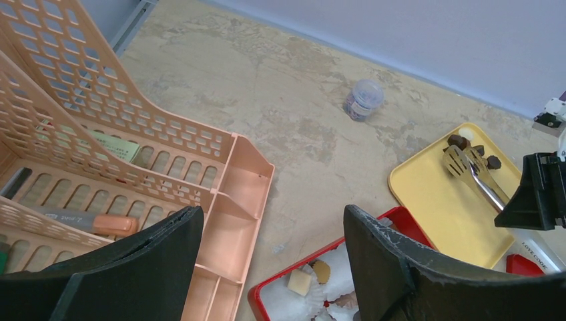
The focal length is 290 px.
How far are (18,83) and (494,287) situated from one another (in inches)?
12.62

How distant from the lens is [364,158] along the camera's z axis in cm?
51.3

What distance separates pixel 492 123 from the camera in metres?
0.664

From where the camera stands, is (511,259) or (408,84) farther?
(408,84)

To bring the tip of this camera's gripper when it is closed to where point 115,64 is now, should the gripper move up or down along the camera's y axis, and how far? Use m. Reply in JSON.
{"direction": "up", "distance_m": 0.127}

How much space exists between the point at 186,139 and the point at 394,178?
1.160ft

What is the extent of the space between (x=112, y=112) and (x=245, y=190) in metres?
0.211

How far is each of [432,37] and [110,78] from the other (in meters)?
0.612

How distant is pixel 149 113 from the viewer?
35.8 cm

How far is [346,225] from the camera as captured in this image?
145mm

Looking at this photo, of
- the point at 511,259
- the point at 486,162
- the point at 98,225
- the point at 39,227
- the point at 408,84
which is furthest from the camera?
the point at 408,84

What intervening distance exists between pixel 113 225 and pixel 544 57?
0.852 meters

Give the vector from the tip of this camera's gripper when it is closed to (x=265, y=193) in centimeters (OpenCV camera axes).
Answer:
(-2.3, 1.7, 25.6)

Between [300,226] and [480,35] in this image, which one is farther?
[480,35]

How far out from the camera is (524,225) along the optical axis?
0.399 m

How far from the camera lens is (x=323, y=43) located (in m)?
0.655

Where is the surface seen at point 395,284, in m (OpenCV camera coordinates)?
(0.030, 0.034, 0.080)

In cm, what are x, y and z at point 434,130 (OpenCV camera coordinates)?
(31.0, -7.0, 59.9)

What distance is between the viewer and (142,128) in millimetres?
390

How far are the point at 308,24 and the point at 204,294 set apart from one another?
0.566m

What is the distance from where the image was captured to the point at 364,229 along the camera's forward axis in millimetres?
111

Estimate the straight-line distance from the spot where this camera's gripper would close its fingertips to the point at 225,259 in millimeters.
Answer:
237

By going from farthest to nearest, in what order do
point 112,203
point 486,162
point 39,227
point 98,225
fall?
point 486,162, point 112,203, point 98,225, point 39,227

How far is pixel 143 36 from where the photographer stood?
505 mm

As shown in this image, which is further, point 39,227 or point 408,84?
point 408,84

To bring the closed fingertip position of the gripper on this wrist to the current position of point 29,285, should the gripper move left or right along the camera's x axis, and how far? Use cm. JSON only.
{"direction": "left", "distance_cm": 3.5}

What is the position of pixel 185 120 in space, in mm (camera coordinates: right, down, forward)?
(-126, -53, 356)
